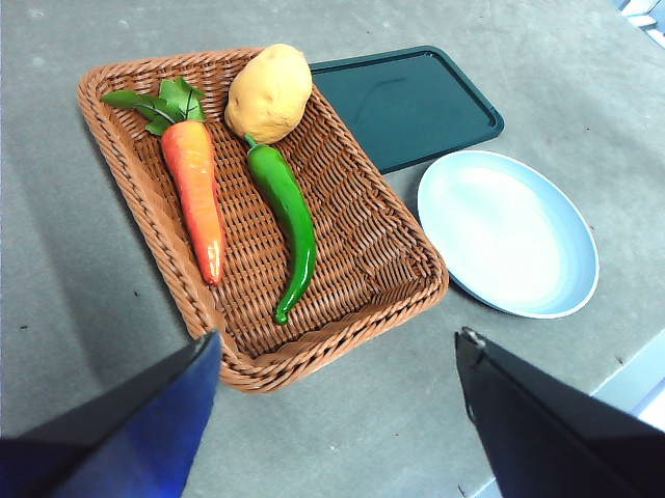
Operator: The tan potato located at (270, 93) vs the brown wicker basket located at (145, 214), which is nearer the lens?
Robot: The brown wicker basket, I think.
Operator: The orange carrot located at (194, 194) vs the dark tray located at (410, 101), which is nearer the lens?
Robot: The orange carrot, I think.
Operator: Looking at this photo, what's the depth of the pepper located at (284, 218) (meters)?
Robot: Close to 0.388 meters.
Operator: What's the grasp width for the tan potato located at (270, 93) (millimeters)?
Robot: I'd put it at 64 millimeters.
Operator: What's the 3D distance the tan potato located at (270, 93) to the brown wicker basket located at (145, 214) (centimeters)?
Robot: Roughly 15.1 centimeters in a straight line.
